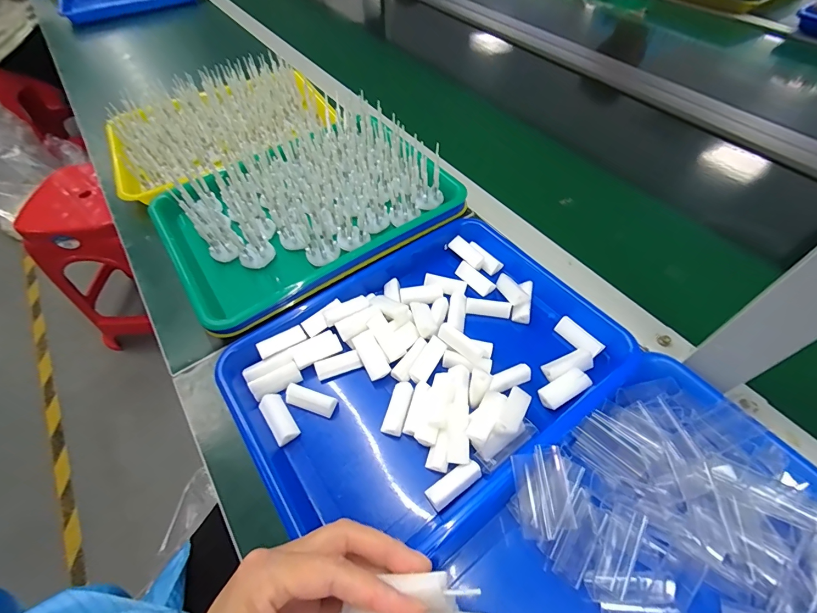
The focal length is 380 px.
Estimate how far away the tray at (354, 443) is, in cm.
35.7
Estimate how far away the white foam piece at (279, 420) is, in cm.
34.1
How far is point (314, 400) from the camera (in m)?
0.341
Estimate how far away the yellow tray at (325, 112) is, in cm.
60.2
